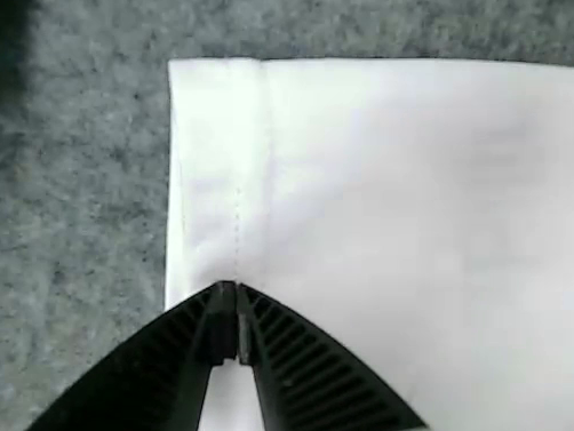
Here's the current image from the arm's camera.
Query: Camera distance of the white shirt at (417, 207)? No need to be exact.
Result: 13 cm
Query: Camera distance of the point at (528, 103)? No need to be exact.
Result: 13 cm
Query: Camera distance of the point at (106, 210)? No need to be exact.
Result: 12 cm
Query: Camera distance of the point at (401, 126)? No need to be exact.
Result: 13 cm
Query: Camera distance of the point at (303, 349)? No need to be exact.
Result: 10 cm
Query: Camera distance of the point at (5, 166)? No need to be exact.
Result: 12 cm
